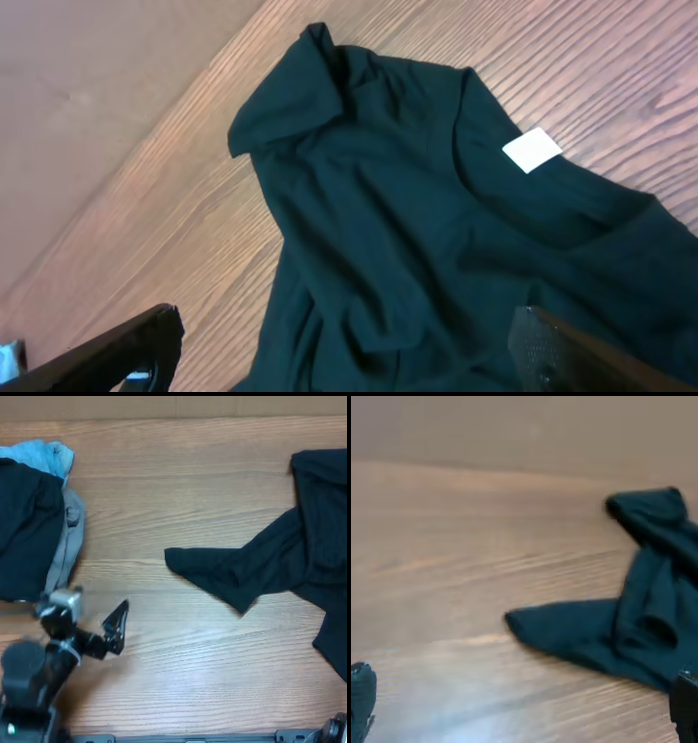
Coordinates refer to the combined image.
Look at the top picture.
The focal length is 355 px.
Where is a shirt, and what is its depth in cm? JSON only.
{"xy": [416, 218], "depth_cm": 32.1}
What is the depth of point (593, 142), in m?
0.27
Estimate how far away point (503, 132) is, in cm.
29.9
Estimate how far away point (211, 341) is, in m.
0.40
